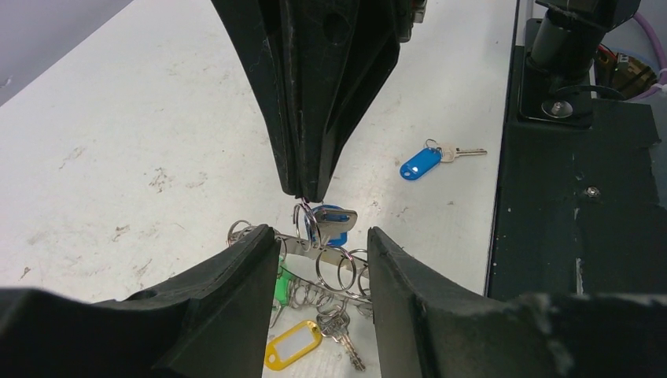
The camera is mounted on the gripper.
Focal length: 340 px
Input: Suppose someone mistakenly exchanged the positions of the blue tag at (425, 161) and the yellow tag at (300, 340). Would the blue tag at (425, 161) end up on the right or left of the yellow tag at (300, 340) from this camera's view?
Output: left
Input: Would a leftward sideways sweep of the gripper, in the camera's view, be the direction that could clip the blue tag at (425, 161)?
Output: no
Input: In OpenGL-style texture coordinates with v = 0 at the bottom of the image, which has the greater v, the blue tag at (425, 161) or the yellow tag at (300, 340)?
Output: the blue tag
